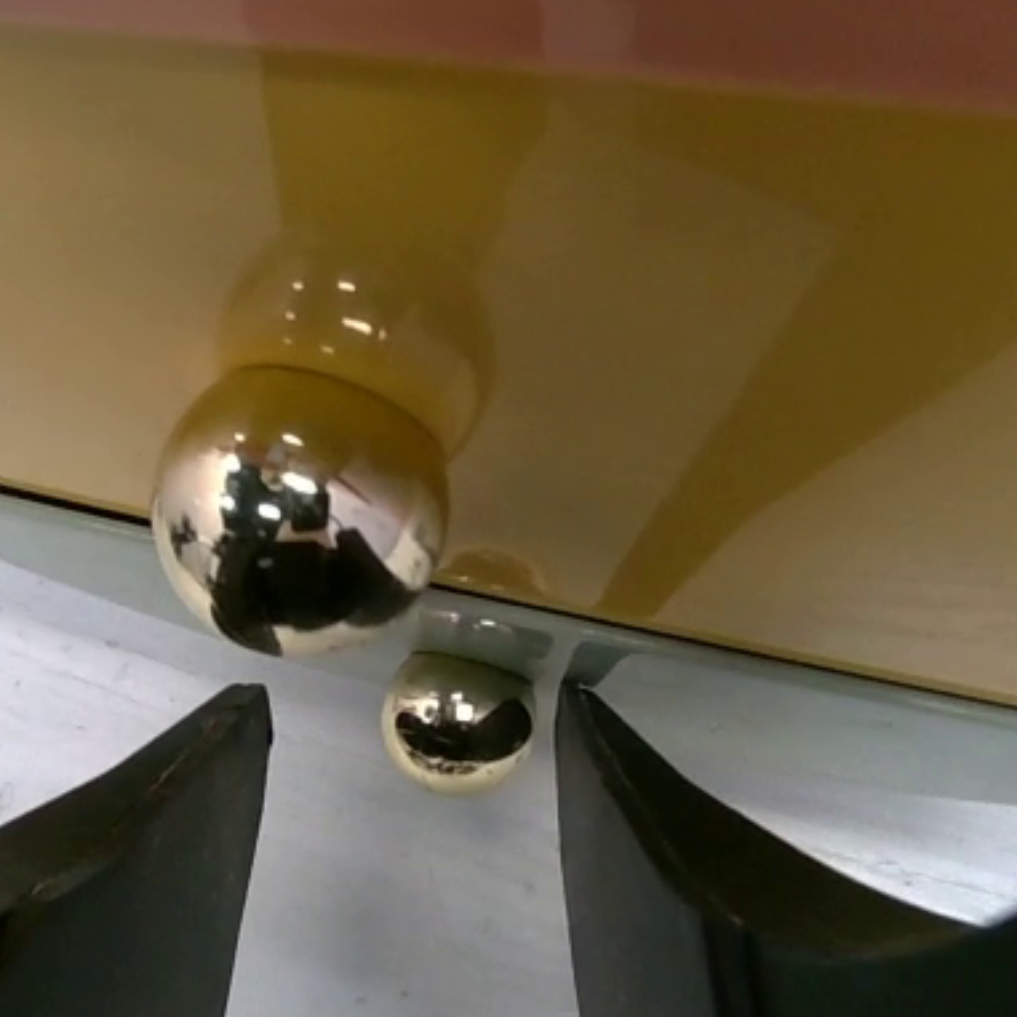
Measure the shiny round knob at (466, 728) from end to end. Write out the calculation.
Actual size: about 2.1 cm
Endpoints: (382, 710), (528, 742)
Size in pixels = sqrt((528 - 382)^2 + (742 - 710)^2) = 149 px
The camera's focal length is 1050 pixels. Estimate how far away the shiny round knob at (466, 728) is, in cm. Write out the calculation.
Depth = focal length * actual size / size in pixels = 1050 * 2.1 / 149 = 14.8 cm
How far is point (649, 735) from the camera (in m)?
0.203
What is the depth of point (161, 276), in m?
0.072
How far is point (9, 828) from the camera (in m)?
0.094
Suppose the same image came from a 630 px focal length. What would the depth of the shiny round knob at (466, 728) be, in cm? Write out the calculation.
Depth = focal length * actual size / size in pixels = 630 * 2.1 / 149 = 8.9 cm
